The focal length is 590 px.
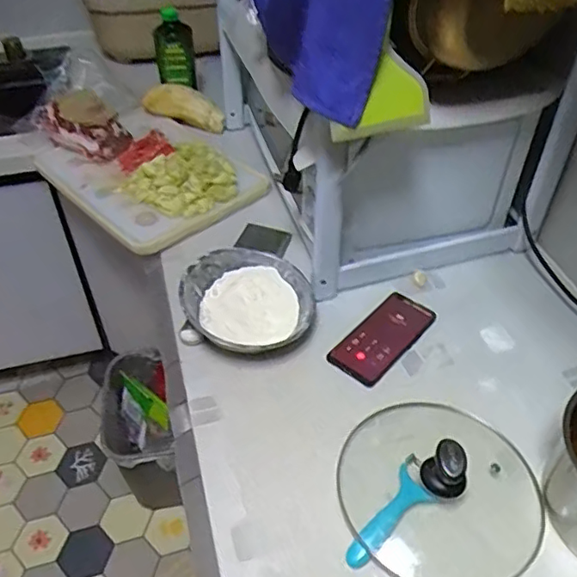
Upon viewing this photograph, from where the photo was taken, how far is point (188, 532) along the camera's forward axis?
1.354m

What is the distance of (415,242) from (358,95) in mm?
334

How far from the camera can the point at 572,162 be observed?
86.3 cm

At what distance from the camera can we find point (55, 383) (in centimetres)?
161.6

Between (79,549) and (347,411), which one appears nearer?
(347,411)

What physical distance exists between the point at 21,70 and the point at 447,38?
0.864 meters

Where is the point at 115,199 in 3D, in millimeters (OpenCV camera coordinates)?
(-298, -152, 1020)

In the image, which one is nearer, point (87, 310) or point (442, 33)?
point (442, 33)

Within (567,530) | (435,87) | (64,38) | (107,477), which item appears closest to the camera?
(567,530)

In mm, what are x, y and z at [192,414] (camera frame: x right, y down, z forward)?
(-121, 159, 747)

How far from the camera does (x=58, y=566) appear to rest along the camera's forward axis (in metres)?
1.317

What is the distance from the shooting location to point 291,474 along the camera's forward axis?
2.252ft

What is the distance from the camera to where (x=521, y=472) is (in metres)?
0.674

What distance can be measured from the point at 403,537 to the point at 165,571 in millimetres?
876

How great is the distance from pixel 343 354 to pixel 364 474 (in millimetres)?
178

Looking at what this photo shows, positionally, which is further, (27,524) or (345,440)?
(27,524)

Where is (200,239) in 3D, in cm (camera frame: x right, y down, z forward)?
(-14.8, -8.2, 99.8)

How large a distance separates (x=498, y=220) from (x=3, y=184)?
0.922 meters

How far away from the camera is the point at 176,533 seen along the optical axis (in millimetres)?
1355

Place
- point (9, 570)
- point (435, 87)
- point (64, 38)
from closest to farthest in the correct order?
point (435, 87) < point (64, 38) < point (9, 570)

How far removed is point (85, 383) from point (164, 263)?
80.7 centimetres

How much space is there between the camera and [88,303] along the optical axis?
4.912 feet

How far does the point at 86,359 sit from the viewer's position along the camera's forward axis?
1594 millimetres
